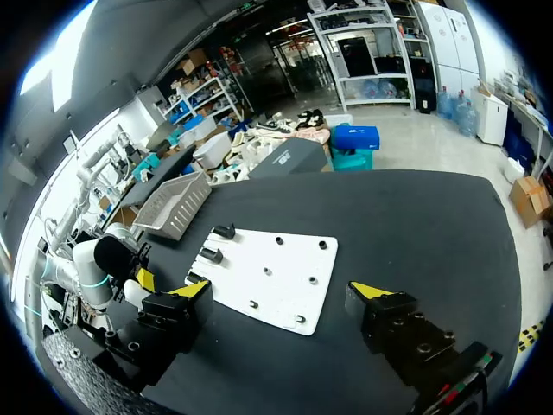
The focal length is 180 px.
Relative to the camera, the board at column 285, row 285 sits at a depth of 0.27 m.
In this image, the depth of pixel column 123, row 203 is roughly 1.50 m.
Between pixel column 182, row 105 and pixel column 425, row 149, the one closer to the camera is pixel column 425, row 149.
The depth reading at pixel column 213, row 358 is 0.23 m.
